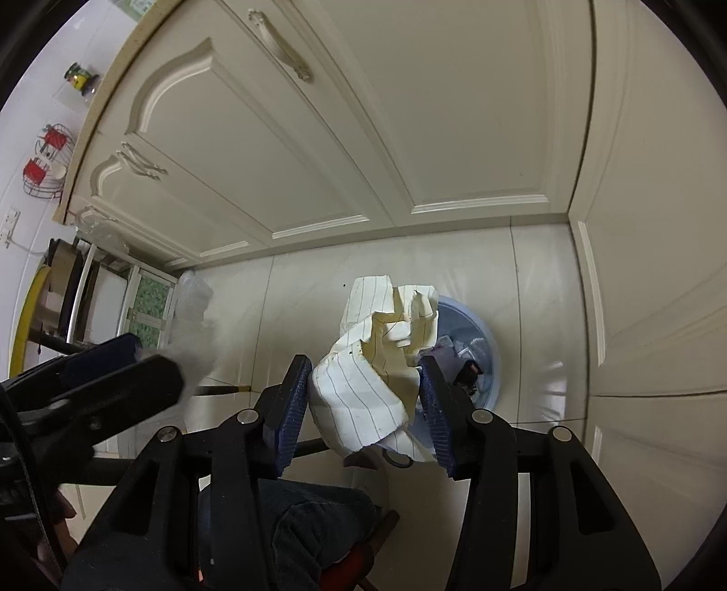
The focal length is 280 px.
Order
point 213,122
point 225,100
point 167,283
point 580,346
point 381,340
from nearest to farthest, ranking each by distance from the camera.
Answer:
point 381,340 < point 225,100 < point 213,122 < point 580,346 < point 167,283

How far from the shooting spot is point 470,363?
1.903ft

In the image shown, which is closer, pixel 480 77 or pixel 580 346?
pixel 480 77

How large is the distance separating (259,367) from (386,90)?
2.872 feet

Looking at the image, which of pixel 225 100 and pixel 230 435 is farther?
pixel 225 100

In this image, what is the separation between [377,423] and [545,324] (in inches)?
25.29

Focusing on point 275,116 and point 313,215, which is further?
point 313,215

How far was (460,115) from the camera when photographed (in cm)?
35.4

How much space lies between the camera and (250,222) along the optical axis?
2.419ft

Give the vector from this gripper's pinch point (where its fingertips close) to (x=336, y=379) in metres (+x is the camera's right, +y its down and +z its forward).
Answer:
(-0.011, -0.002, -0.019)

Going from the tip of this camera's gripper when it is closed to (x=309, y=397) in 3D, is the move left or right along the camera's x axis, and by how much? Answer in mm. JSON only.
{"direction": "left", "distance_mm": 23}

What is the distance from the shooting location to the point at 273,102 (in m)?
0.353

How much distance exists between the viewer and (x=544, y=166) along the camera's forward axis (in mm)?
411

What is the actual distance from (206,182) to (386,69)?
1.558 ft

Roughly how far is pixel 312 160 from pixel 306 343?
54.0cm

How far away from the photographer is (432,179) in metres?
0.522

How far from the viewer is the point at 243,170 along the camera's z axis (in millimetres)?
520

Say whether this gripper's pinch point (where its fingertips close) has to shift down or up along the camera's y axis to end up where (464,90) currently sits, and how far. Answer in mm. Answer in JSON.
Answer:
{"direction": "up", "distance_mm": 327}

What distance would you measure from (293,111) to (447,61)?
24.9 centimetres

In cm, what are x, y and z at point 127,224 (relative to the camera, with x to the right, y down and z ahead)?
(-84.5, -24.8, 73.7)

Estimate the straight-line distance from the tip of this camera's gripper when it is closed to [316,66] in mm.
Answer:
390

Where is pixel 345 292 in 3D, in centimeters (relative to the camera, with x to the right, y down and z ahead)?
(-4.5, -0.3, 83.1)

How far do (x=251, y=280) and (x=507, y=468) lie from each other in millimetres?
1084

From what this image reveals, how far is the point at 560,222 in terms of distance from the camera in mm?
595

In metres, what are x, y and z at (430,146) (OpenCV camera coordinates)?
(0.122, -0.255, 0.432)

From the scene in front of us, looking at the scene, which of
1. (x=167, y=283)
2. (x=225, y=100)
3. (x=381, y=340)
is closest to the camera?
(x=381, y=340)

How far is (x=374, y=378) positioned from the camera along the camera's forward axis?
10.9 cm
